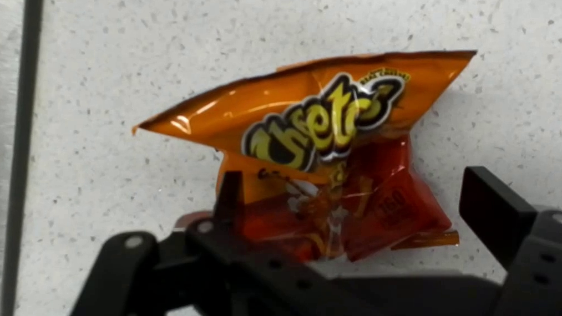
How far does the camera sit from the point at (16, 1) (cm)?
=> It's 17.6 cm away.
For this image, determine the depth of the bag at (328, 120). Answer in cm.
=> Close to 14.0 cm.
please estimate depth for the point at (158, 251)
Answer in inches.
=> I'd estimate 4.4 in.
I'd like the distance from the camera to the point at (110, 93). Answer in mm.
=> Maybe 192 mm.
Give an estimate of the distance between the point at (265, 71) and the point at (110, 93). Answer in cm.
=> About 7.5 cm.
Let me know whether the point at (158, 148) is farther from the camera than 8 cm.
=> yes
